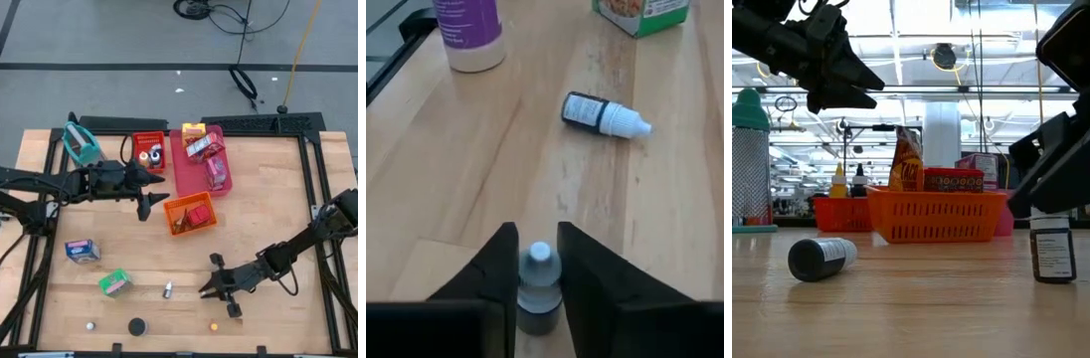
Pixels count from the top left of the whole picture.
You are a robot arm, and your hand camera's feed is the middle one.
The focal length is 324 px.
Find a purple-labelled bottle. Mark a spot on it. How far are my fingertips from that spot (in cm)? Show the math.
Where the fingertips would meet: at (535, 235), depth: about 10.9 cm
Purple-labelled bottle: at (467, 29), depth: about 22.2 cm
Ahead = object depth - fingertip depth = 22.2 - 10.9 = 11.3 cm
Right of the fingertips: about -3.6 cm
Down from the fingertips: about -12.3 cm
Straight-line distance = sqrt(ahead^2 + right^2 + down^2) = sqrt(11.3^2 + (-3.6)^2 + (-12.3)^2) = 17.1 cm
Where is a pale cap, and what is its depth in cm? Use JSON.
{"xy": [538, 256], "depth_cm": 9.3}
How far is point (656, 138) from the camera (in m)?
0.18
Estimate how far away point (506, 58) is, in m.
0.26
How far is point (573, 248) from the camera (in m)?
0.09
